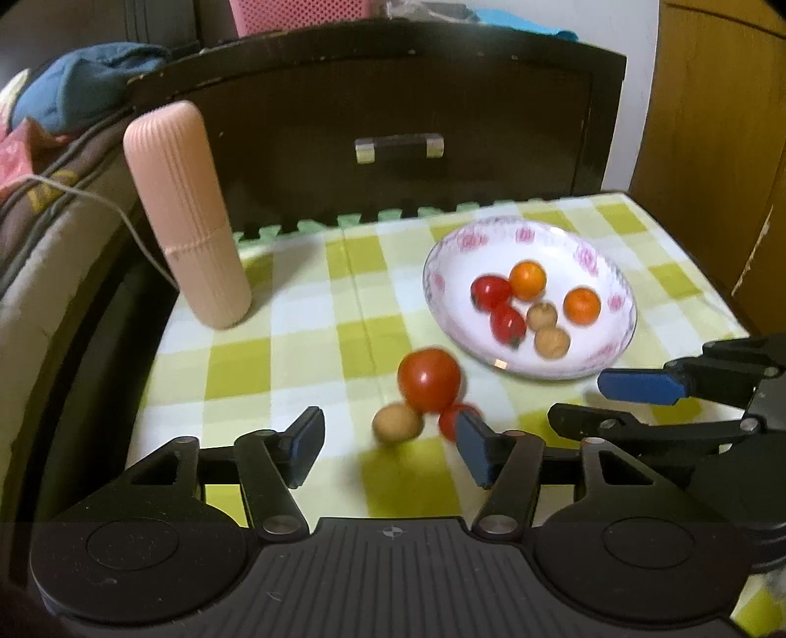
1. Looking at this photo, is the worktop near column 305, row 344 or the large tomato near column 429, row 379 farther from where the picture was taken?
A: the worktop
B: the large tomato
A: the worktop
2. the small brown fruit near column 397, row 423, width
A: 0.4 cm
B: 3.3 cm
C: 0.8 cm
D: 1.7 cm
B: 3.3 cm
